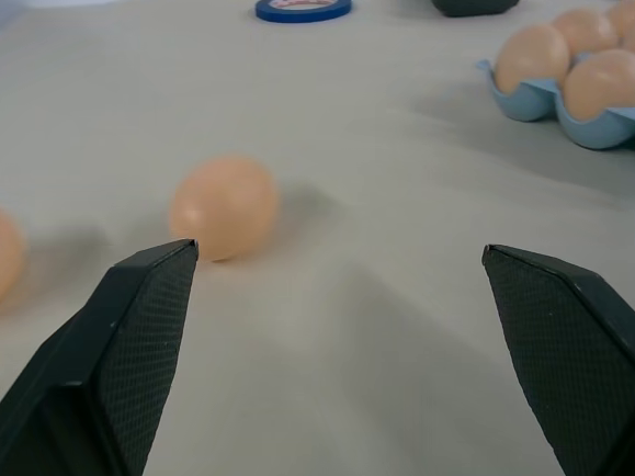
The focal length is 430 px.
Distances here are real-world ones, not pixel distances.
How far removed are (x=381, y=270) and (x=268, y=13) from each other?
0.440 m

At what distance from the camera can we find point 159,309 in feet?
0.255

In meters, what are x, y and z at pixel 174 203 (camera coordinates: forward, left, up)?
(0.175, 0.058, 0.014)

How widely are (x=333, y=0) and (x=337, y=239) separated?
446mm

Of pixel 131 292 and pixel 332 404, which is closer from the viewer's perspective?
pixel 131 292

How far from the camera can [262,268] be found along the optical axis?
169 millimetres

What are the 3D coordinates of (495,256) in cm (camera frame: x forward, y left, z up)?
(10.1, -4.1, -0.4)

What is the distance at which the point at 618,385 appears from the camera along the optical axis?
62 millimetres

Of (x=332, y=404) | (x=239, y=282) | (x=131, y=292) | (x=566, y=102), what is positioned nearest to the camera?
(x=131, y=292)

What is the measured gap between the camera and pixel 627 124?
0.685ft

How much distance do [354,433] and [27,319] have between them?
4.97 inches

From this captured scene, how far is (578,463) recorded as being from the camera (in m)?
0.069

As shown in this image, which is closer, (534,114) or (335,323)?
(335,323)

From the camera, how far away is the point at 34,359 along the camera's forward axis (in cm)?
6.0

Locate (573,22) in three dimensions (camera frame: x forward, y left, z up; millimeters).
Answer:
(246, -147, 124)

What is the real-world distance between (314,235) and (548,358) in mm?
116

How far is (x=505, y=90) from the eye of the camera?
0.256 m

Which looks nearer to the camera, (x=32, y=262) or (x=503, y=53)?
(x=32, y=262)

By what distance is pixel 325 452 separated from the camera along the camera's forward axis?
0.107m

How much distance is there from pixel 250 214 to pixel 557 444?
123 millimetres

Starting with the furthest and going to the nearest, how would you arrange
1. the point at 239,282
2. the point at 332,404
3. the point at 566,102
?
the point at 566,102 > the point at 239,282 > the point at 332,404

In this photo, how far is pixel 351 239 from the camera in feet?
0.589

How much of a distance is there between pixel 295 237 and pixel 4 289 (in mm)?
114
